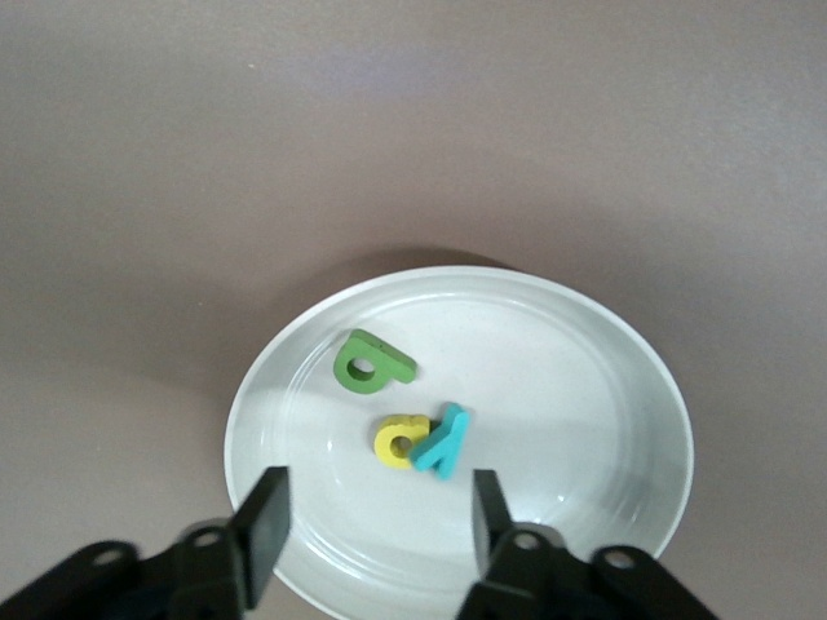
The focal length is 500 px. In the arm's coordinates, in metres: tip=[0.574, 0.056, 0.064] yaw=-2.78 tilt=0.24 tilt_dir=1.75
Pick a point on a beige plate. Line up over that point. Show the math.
Beige plate: at (583, 386)
Going straight down, the gripper lands at: (397, 396)
Offset right in the image ≈ 0.081 m
Offset up in the image ≈ 0.007 m
Image right, in the arm's axes = (cos(yaw), sin(yaw)) = (cos(-2.78), sin(-2.78)) = (-0.935, -0.354)
Image up, in the arm's axes = (-sin(yaw), cos(yaw)) = (0.354, -0.935)
Move = offset right × image right + offset up × image up = 0.081 × (-0.935, -0.354) + 0.007 × (0.354, -0.935) = (-0.073, -0.035) m
Goal = tip + move = (0.574, 0.056) + (-0.073, -0.035) = (0.501, 0.021) m
Length of the move = √((-0.073)² + (-0.035)²) = 0.081 m
Lined up before the move (within 0.02 m)? 0.081 ≥ 0.02, so no
